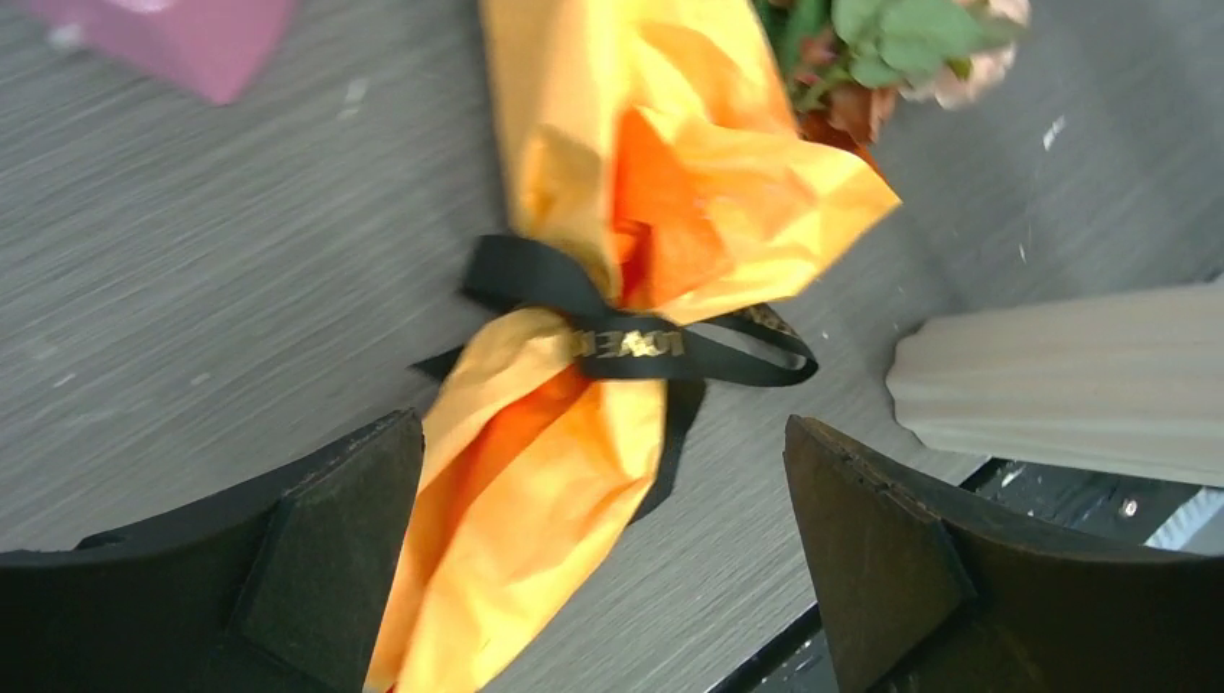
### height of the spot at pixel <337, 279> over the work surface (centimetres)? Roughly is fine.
0 centimeters

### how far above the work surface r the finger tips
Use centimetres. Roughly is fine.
19 centimeters

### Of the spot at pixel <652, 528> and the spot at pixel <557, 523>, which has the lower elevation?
the spot at pixel <652, 528>

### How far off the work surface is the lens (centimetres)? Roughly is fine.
34 centimeters

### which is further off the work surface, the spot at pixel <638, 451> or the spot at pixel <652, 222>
the spot at pixel <652, 222>

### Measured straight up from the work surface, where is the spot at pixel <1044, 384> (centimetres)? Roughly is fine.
11 centimeters

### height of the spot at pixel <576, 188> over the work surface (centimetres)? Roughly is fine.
9 centimeters

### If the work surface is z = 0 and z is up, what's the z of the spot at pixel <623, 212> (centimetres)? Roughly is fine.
9 centimeters

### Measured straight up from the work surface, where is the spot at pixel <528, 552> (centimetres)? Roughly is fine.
8 centimeters

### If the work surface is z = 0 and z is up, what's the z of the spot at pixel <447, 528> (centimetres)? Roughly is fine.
8 centimeters

